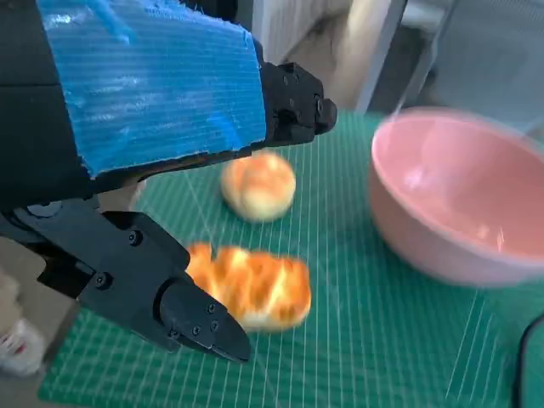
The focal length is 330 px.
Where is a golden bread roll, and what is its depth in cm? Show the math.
Location: (257, 182)
Opposite edges: (225, 199), (294, 176)
Size in the image = sqrt((294 - 225)^2 + (199 - 176)^2) = 73 px
Actual size ≈ 7.6 cm
Distance from the camera = focal length * actual size / size in the image = 330 * 7.6 / 73 = 34.4 cm
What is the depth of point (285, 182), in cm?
34.1
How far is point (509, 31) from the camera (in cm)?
86.9
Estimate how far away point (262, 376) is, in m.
0.253
